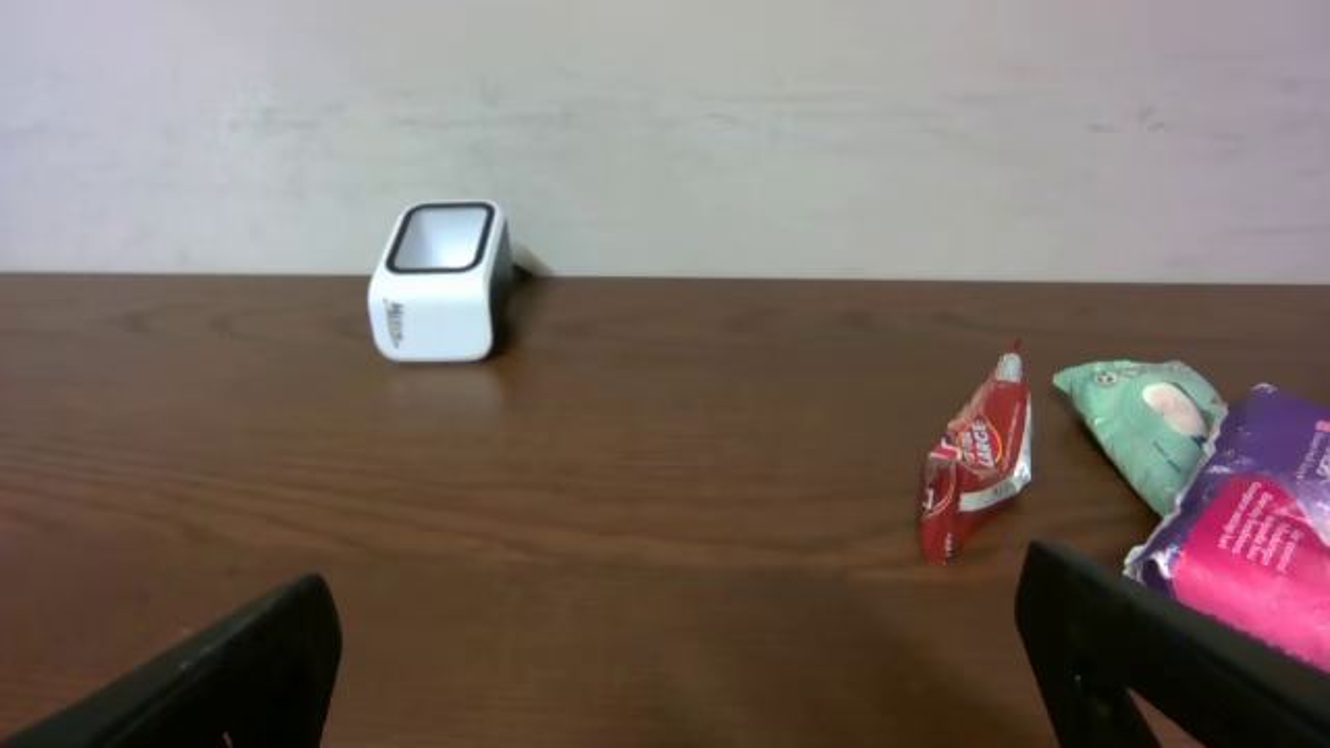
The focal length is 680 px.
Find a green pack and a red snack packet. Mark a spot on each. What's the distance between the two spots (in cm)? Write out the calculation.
Green pack: at (1152, 408), depth ≈ 35.7 cm
Red snack packet: at (977, 468), depth ≈ 33.1 cm
Difference across the image ≈ 11.0 cm
Depth difference = 35.7 - 33.1 = 2.6 cm
Total distance = √(difference across the image² + depth difference²) = √(11.0² + 2.6²) = 11.3 cm
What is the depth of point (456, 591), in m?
0.313
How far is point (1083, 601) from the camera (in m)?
0.080
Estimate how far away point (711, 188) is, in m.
0.567
